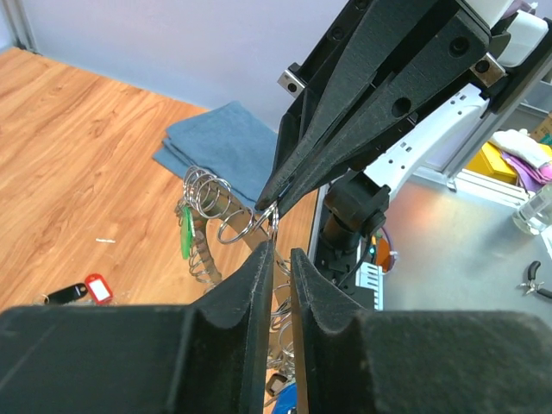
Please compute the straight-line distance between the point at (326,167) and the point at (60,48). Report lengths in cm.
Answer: ~87.6 centimetres
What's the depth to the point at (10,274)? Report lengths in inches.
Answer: ~16.6 inches
